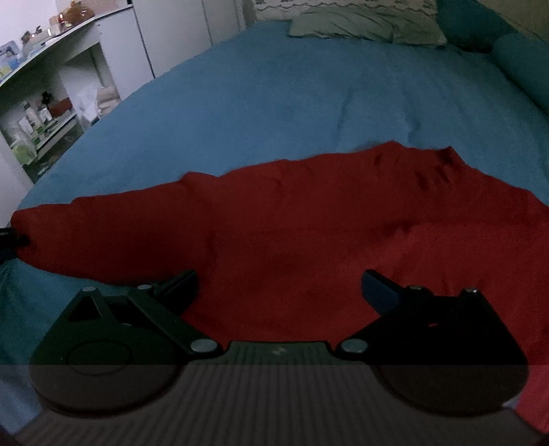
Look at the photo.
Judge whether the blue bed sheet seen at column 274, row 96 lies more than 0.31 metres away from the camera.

yes

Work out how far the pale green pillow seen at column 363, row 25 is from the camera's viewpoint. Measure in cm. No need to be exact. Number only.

75

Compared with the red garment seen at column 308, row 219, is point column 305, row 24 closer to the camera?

no

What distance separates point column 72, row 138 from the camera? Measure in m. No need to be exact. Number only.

0.72

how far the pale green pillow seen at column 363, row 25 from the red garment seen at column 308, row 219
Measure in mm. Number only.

1006

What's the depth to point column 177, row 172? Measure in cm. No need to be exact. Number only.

30

